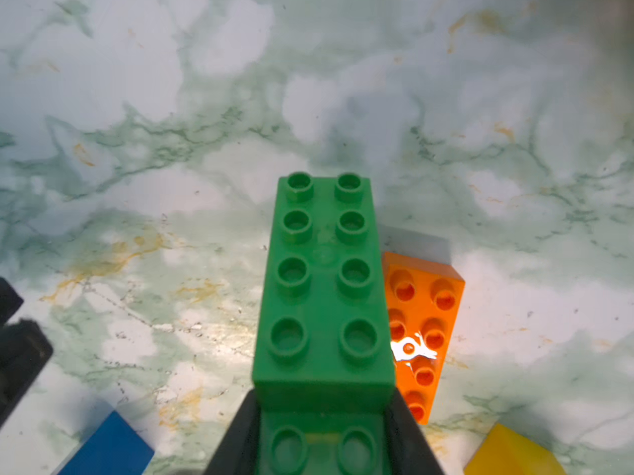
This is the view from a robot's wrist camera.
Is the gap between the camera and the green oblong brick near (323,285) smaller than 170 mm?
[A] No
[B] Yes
B
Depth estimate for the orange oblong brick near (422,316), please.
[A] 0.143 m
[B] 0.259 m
A
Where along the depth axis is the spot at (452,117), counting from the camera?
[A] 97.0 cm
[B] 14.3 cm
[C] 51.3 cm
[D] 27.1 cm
B
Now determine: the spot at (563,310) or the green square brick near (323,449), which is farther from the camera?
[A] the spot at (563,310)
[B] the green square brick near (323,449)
A
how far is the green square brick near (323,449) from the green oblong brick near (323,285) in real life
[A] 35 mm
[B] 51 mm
A
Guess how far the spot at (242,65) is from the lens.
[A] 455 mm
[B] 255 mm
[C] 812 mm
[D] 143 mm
D
